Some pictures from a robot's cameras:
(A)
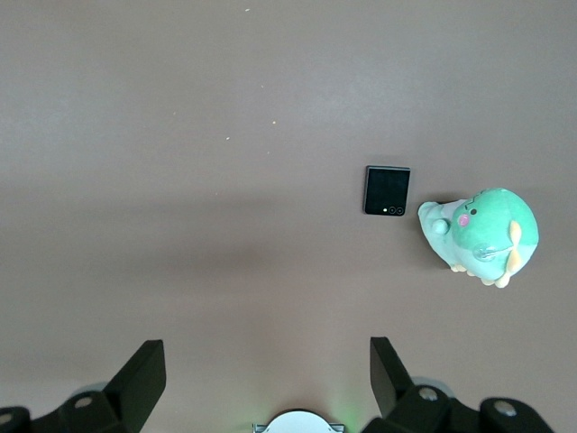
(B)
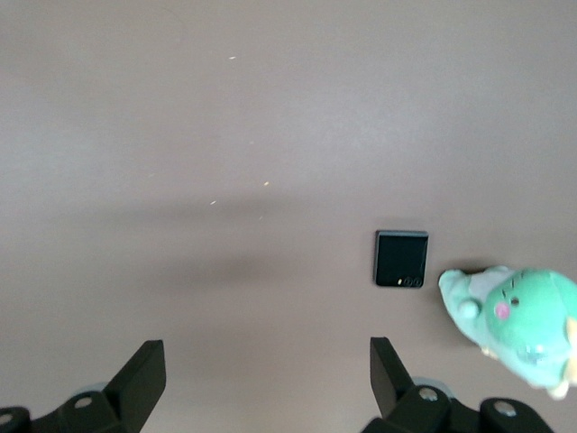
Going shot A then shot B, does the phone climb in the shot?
no
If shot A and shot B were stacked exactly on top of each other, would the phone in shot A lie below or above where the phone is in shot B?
above
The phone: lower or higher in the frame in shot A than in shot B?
higher
